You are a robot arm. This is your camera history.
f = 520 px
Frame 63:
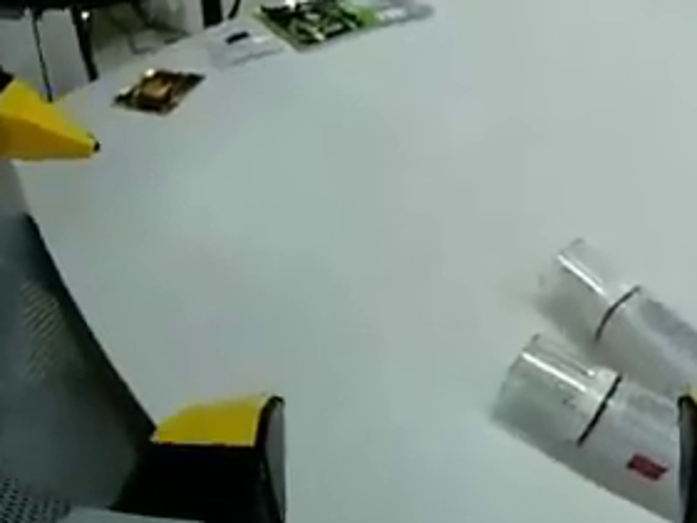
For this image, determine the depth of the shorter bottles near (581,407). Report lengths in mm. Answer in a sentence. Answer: In this image, the depth of the shorter bottles near (581,407) is roughly 185 millimetres.
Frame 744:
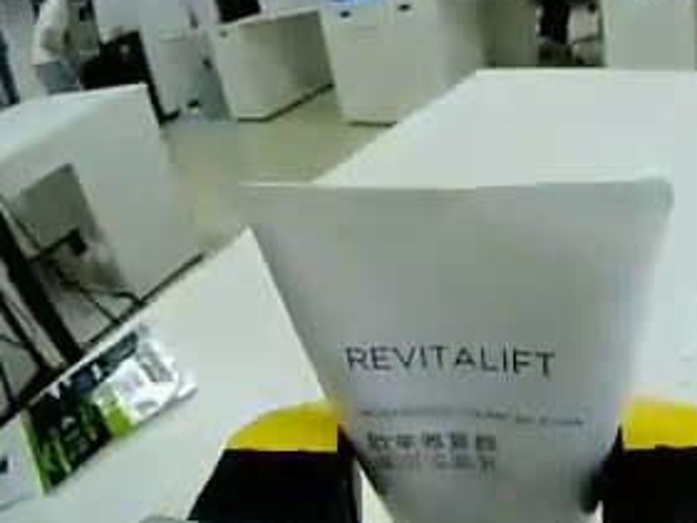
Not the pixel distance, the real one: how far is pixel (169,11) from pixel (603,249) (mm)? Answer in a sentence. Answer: Measured point to point, pixel (169,11) and pixel (603,249) are 4659 millimetres apart.
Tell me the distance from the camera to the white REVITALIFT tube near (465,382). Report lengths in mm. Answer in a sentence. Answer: The distance from the camera to the white REVITALIFT tube near (465,382) comes out to 75 millimetres.
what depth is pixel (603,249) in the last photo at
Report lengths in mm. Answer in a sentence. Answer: From the lens, pixel (603,249) in the last photo is about 61 millimetres away.
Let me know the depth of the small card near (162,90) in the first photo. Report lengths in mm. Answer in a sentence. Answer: Along the camera's viewing axis, the small card near (162,90) in the first photo is 405 millimetres out.
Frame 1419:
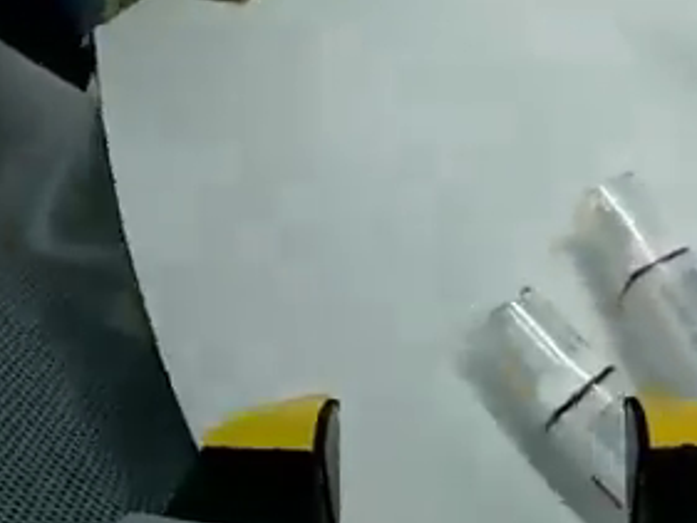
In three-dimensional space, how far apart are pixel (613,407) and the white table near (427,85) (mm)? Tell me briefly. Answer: Straight-line distance, pixel (613,407) to the white table near (427,85): 191 millimetres.
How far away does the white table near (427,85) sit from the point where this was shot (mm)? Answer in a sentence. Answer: From the viewpoint of this photo, the white table near (427,85) is 264 millimetres away.
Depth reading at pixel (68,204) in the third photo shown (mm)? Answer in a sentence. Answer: Pixel (68,204) in the third photo shown is at a depth of 288 millimetres.
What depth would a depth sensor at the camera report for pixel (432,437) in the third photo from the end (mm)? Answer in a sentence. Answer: Along the camera's viewing axis, pixel (432,437) in the third photo from the end is 211 millimetres out.
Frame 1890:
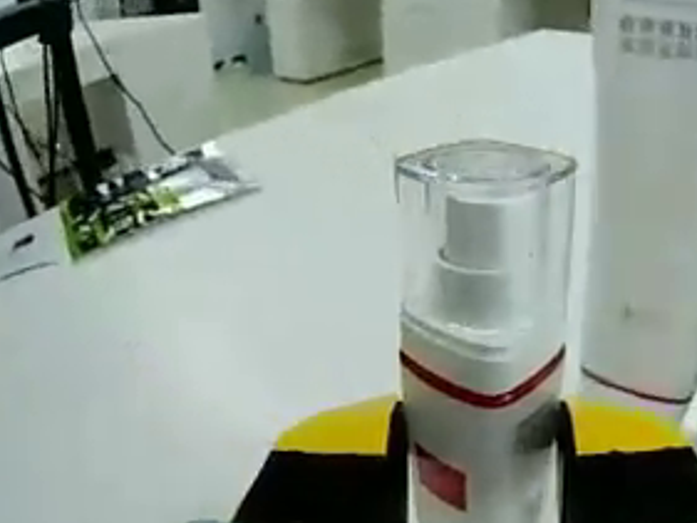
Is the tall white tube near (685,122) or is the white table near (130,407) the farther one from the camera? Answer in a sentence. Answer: Of the tall white tube near (685,122) and the white table near (130,407), the camera is farther from the white table.
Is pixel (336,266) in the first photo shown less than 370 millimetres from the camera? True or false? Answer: true
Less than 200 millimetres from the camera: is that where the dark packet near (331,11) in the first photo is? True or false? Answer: false
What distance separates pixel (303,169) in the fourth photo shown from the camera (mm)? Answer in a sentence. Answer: The estimated depth of pixel (303,169) in the fourth photo shown from the camera is 413 millimetres.
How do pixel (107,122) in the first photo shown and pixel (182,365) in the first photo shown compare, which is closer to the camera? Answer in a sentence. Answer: Looking at pixel (107,122) in the first photo shown and pixel (182,365) in the first photo shown, the camera sits closer to pixel (182,365) in the first photo shown.
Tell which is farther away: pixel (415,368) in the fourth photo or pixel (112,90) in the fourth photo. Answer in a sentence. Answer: Seen from the camera, of pixel (415,368) in the fourth photo and pixel (112,90) in the fourth photo the further one is pixel (112,90) in the fourth photo.
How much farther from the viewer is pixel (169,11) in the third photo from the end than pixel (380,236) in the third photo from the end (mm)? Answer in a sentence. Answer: Relative to the camera, pixel (169,11) in the third photo from the end is deeper than pixel (380,236) in the third photo from the end by 3859 millimetres.
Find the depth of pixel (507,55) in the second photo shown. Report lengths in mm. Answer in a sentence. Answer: From the lens, pixel (507,55) in the second photo shown is about 2796 millimetres away.
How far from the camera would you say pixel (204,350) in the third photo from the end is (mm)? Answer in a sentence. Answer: Relative to the camera, pixel (204,350) in the third photo from the end sits at a depth of 416 millimetres.
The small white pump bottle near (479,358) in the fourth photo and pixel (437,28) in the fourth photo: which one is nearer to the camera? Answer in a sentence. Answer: From the camera's viewpoint, the closer of the small white pump bottle near (479,358) in the fourth photo and pixel (437,28) in the fourth photo is the small white pump bottle near (479,358) in the fourth photo.
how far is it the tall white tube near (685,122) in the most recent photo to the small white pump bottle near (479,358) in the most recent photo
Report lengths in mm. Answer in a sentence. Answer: The direct distance between the tall white tube near (685,122) in the most recent photo and the small white pump bottle near (479,358) in the most recent photo works out to 71 millimetres.
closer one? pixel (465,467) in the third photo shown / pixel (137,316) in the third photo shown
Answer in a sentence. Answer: Comparing pixel (465,467) in the third photo shown with pixel (137,316) in the third photo shown, the nearer to the camera is pixel (465,467) in the third photo shown.
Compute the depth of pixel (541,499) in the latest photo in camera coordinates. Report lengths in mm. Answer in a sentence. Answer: Looking through the camera, pixel (541,499) in the latest photo is about 115 millimetres away.
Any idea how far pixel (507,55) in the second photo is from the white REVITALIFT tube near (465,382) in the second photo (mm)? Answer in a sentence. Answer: Measured in 3D, the distance from pixel (507,55) in the second photo to the white REVITALIFT tube near (465,382) in the second photo is 3113 millimetres.
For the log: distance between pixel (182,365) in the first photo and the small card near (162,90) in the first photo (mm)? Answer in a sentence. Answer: The distance from pixel (182,365) in the first photo to the small card near (162,90) in the first photo is 260 millimetres.
